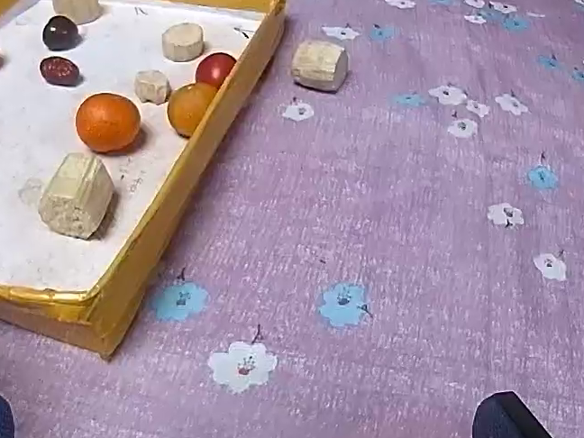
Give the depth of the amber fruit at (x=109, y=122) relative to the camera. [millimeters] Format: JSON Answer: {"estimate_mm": 280}
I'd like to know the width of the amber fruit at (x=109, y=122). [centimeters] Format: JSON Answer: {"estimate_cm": 3.5}
